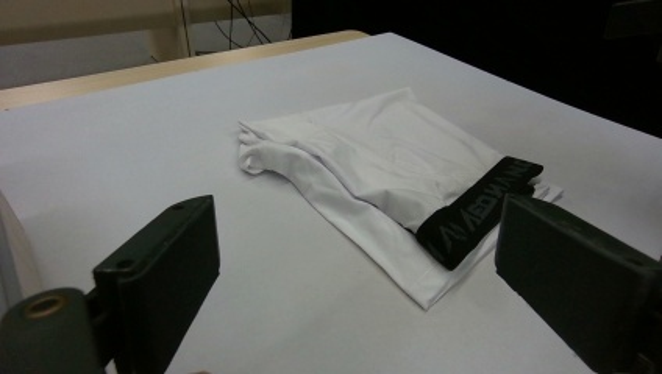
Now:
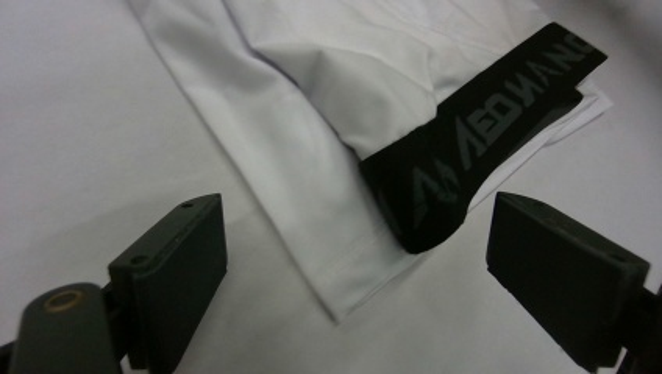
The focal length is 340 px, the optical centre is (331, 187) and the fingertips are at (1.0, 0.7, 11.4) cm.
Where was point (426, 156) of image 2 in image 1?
[444, 221]
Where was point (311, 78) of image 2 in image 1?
[384, 203]
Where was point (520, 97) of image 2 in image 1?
[494, 194]
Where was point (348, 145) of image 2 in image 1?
[408, 228]
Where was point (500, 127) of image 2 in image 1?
[487, 210]
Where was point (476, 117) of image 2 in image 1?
[472, 208]
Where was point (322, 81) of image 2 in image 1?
[389, 203]
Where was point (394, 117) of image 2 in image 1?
[425, 208]
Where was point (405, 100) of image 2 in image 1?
[428, 202]
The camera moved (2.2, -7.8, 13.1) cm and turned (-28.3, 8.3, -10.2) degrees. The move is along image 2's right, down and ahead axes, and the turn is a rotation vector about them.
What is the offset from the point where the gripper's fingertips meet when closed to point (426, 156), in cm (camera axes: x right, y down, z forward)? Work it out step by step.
In image 1: (444, 221)
Lens distortion: small
Without the rotation = (444, 221) rotated by (28.3, -8.3, 10.2) degrees = (404, 65)
Shift in y = 65 − 156 = -91 px
Pixels from centre = 65 − 187 = -122 px
Depth = (focal length × move down − pixels from centre × move ahead) ÷ shift = (340 × (-7.8) − (-122) × 13.1) ÷ (-91) = (-2652 − (-1598.2)) ÷ (-91) = -1053.8 ÷ (-91) = 11.6 cm
Right of the camera = (x − centre x) × depth ÷ focal length = (426 − 331) × 11.6 ÷ 340 = 3.2 cm
Down from the camera = (y − centre y) × depth ÷ focal length = (156 − 187) × 11.6 ÷ 340 = -1.1 cm
Offset = (right, down, depth) − fingertips = (3.2, -1.1, 11.6) − (1.0, 0.7, 11.4) = (2.2, -1.8, 0.2) cm
Between the fingers? maybe
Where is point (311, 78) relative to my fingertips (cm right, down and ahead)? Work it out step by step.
In image 1: (384, 203)
Lens distortion: small
Without the rotation = (384, 203) rotated by (28.3, -8.3, 10.2) degrees = (348, 32)
Shift in y = 32 − 78 = -46 px
Pixels from centre = 32 − 187 = -155 px
Depth = (focal length × move down − pixels from centre × move ahead) ÷ shift = (340 × (-7.8) − (-155) × 13.1) ÷ (-46) = (-2652 − (-2030.5)) ÷ (-46) = -621.5 ÷ (-46) = 13.5 cm
Right of the camera = (x − centre x) × depth ÷ focal length = (311 − 331) × 13.5 ÷ 340 = -0.8 cm
Down from the camera = (y − centre y) × depth ÷ focal length = (78 − 187) × 13.5 ÷ 340 = -4.3 cm
Offset = (right, down, depth) − fingertips = (-0.8, -4.3, 13.5) − (1.0, 0.7, 11.4) = (-1.8, -5.0, 2.1) cm
Between the fingers? no
